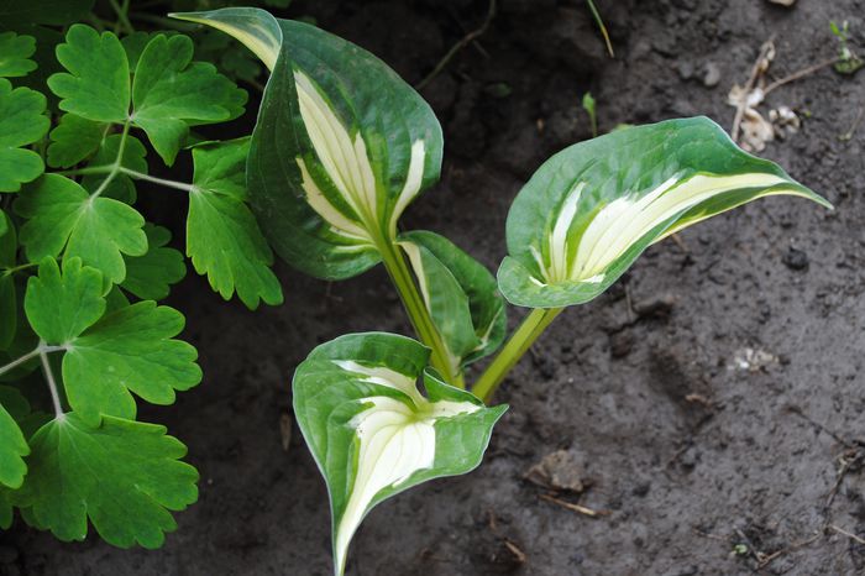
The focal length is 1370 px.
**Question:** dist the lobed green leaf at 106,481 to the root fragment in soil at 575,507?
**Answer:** Close to 18.0 centimeters.

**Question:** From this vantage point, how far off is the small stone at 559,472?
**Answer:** Maybe 52.2 centimeters.

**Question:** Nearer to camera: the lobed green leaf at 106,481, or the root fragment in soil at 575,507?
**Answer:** The lobed green leaf is closest.

